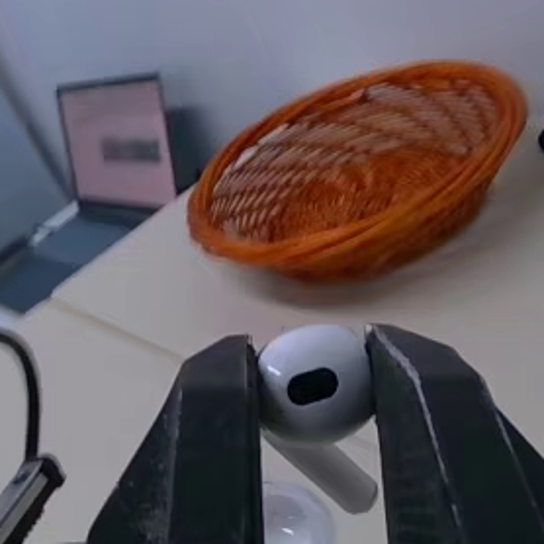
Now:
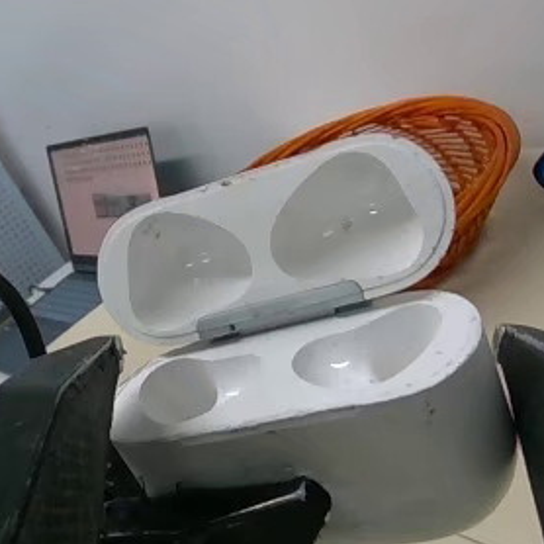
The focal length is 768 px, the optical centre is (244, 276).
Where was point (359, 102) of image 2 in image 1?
[371, 62]
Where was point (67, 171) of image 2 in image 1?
[76, 112]
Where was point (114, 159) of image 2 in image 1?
[124, 103]
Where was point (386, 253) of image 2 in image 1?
moved
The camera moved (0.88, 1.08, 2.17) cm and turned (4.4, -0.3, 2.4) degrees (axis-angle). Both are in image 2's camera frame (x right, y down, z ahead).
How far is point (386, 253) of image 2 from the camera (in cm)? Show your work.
In image 1: it moved, so can't triangulate
Depth ≈ 11.8 cm
